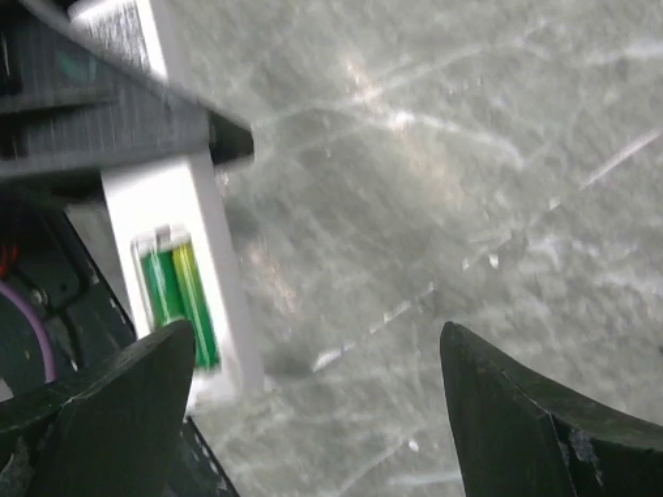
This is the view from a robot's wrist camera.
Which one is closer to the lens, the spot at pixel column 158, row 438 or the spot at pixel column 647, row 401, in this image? spot at pixel column 158, row 438
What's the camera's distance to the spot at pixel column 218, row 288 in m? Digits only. 0.170
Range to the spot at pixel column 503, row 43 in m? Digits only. 0.368
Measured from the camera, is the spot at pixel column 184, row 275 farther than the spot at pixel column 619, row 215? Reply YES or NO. NO
